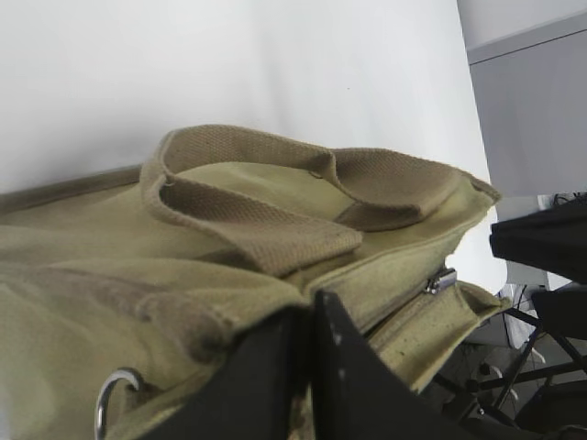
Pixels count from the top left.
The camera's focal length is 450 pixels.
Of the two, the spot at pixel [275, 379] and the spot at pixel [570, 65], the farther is the spot at pixel [570, 65].
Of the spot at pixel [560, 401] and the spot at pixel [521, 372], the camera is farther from the spot at pixel [521, 372].
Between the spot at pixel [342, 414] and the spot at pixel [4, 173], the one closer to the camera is the spot at pixel [342, 414].
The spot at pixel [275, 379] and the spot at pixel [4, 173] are 26 cm apart.
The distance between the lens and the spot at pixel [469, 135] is 69 cm.
